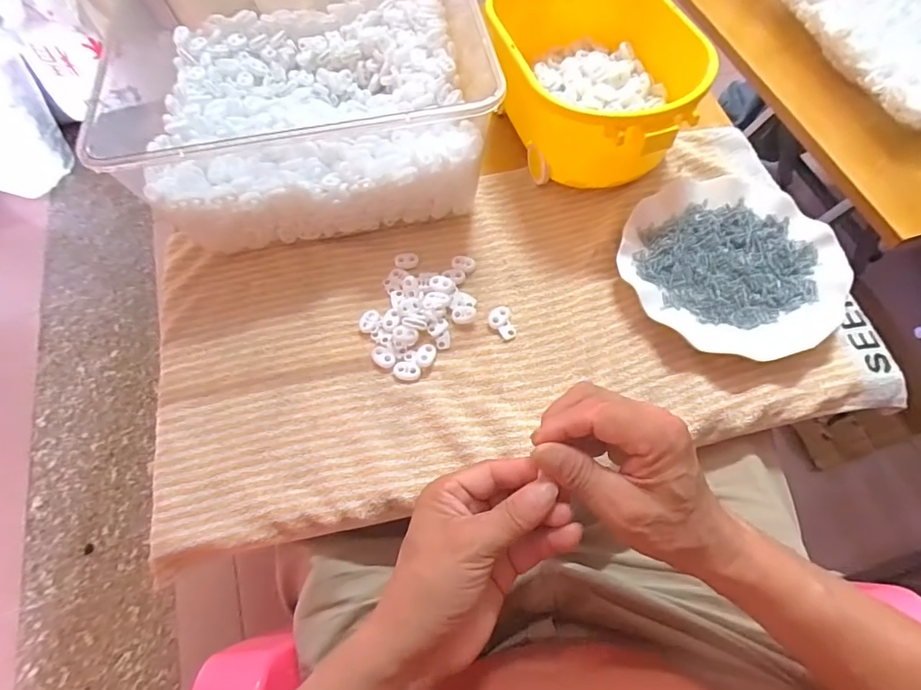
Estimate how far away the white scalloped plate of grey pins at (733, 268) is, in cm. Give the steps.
Edges: (616, 267), (851, 267)
True span ≈ 20.8 cm
Apparent span = 851 − 616 = 235 px
Focal length ≈ 480 px
Depth = focal length × true span / apparent span = 480 × 20.8 / 235 = 42.5 cm
